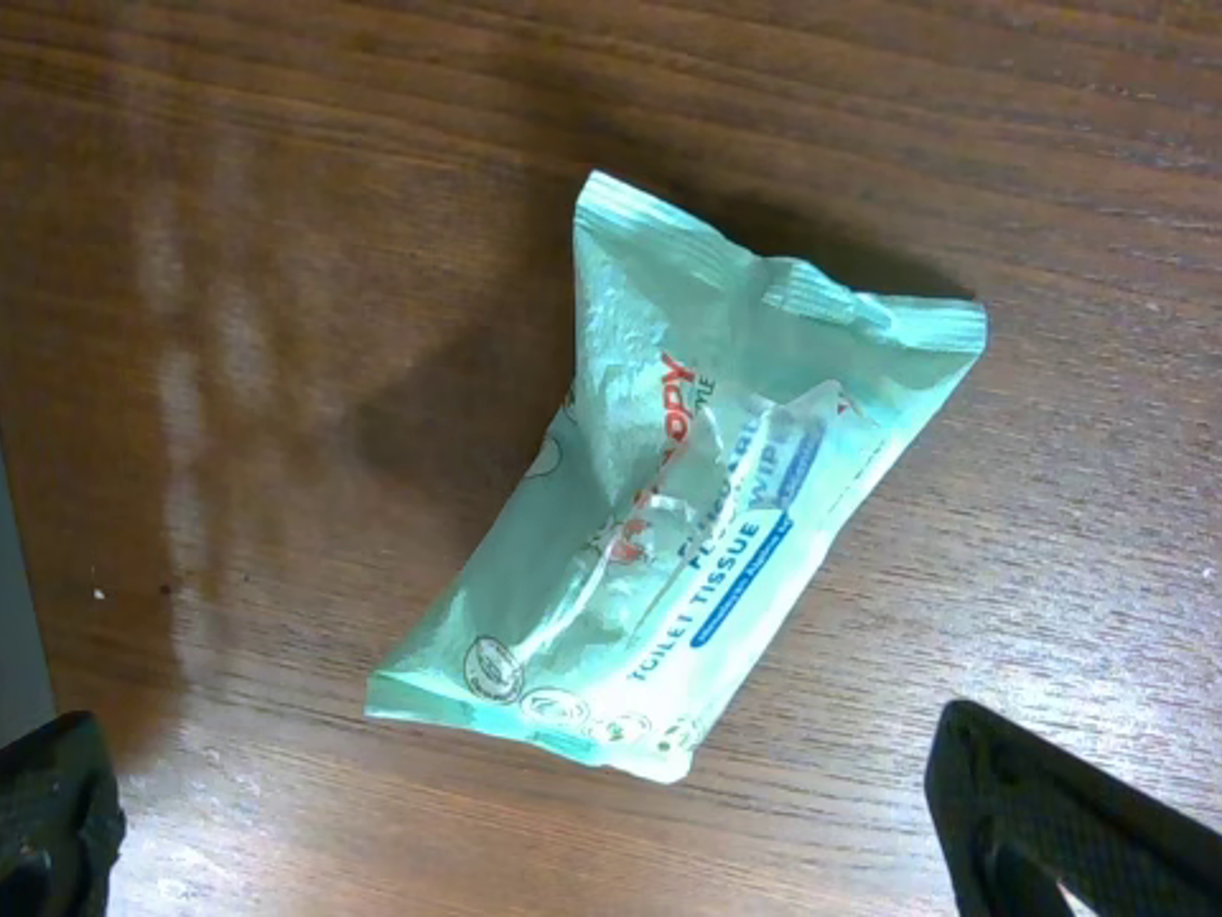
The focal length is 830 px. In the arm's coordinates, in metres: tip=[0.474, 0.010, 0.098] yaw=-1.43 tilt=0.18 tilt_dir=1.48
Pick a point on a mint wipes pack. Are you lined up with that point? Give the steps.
Mint wipes pack: at (765, 380)
Spot straight below the gripper: (586, 483)
Error right in the image ≈ 0.031 m
Error up in the image ≈ 0.024 m
Image right, in the arm's axes = (cos(yaw), sin(yaw)) = (cos(-1.43), sin(-1.43)) = (0.140, -0.990)
Image up, in the arm's axes = (-sin(yaw), cos(yaw)) = (0.990, 0.140)
Move = error right * image right + error up * image up = 0.031 * (0.140, -0.990) + 0.024 * (0.990, 0.140) = (0.028, -0.027) m
New position = tip + move = (0.474, 0.010) + (0.028, -0.027) = (0.502, -0.017) m
Length of the move = sqrt(0.028^2 + (-0.027)^2) = 0.039 m
Lined up (within 0.02 m)? 0.039 >= 0.02, so no
